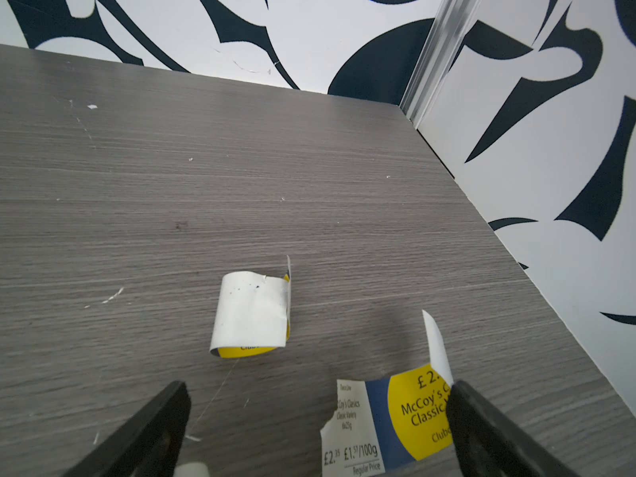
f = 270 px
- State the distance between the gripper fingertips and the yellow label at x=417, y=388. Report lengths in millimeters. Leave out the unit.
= 80
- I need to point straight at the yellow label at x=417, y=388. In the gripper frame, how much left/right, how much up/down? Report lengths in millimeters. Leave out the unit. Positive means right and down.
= (52, 48)
